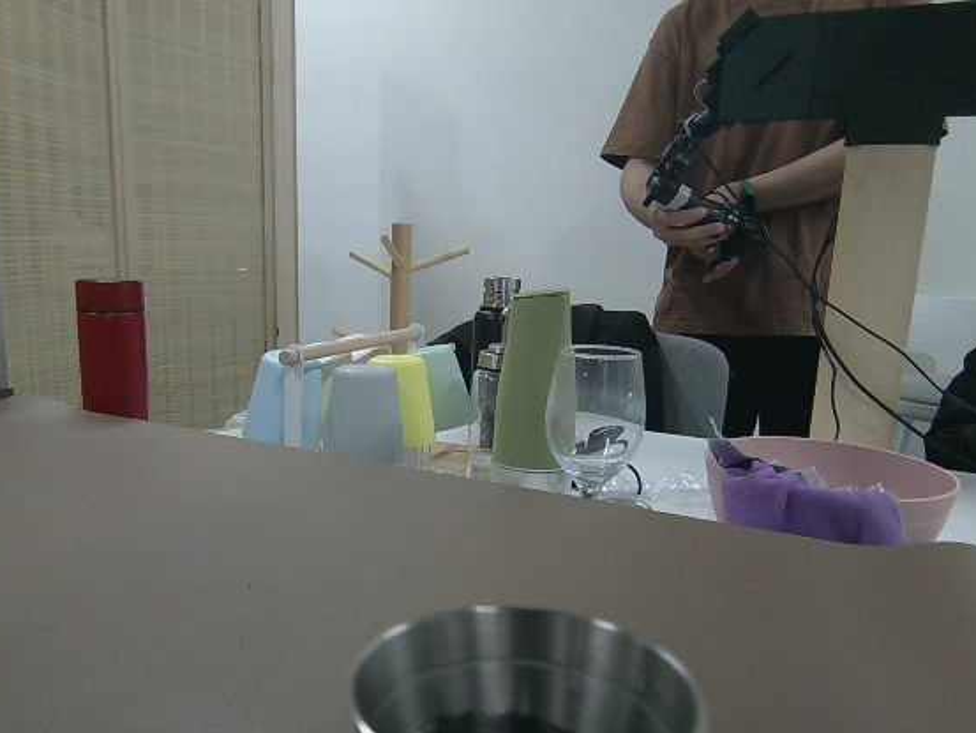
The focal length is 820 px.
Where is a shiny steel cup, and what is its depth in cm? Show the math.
Pixel: (526, 728)
Endpoints: (357, 726), (705, 726)
Span in pixels = 705 - 357 = 348 px
True span ~ 9.0 cm
Depth = focal length * true span / span in pixels = 820 * 9.0 / 348 = 21.2 cm
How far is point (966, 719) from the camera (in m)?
0.313
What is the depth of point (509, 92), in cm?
246.6
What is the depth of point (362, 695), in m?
0.218
